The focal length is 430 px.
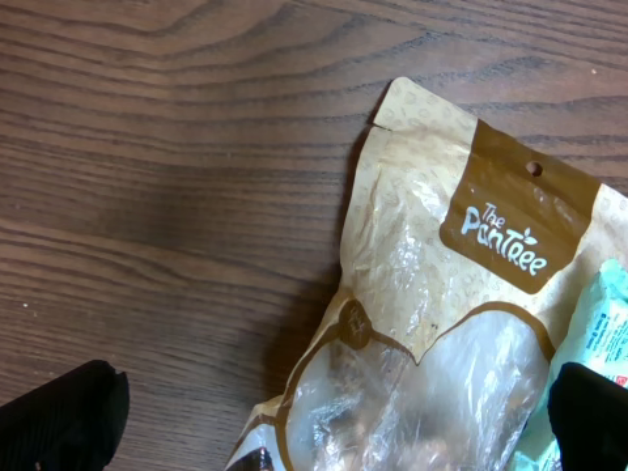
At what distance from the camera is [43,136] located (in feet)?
0.662

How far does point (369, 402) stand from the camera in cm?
18.5

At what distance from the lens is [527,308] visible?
196 mm

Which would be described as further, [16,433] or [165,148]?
[165,148]

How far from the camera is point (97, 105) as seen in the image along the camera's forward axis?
19.9cm

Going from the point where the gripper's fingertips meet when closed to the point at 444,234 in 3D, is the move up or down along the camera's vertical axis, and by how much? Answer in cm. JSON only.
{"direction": "up", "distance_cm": 3.4}

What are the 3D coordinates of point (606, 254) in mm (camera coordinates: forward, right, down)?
(199, 141, 9)

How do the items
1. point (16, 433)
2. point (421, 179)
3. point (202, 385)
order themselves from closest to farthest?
1. point (16, 433)
2. point (421, 179)
3. point (202, 385)

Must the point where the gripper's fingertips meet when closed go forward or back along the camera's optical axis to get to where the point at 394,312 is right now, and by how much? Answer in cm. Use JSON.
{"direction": "forward", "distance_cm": 8.3}

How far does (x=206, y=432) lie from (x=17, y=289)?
4.79 inches

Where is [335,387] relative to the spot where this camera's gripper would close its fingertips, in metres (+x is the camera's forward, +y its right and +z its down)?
(0.089, 0.008, 0.032)

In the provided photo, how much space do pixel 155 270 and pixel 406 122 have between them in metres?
0.140

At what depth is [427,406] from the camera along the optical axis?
18.9 centimetres

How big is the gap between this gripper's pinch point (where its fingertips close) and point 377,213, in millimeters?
98

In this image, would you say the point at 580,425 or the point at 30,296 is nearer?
the point at 580,425

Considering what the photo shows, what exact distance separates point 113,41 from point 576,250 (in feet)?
0.764

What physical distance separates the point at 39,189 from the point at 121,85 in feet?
0.211

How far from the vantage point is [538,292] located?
0.194m

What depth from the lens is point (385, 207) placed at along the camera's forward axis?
0.178 m

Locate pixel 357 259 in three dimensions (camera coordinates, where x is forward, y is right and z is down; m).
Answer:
(0.188, 0.020, 0.011)

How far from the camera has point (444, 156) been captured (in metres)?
0.180

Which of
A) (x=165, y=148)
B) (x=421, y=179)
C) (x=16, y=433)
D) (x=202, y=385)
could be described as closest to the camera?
(x=16, y=433)

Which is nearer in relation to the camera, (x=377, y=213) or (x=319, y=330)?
(x=377, y=213)

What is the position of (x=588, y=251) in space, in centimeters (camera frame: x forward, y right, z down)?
(19.6, 12.9, 0.8)

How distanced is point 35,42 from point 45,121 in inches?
1.36

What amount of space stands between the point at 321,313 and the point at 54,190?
143 mm

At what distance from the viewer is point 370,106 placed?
197 millimetres
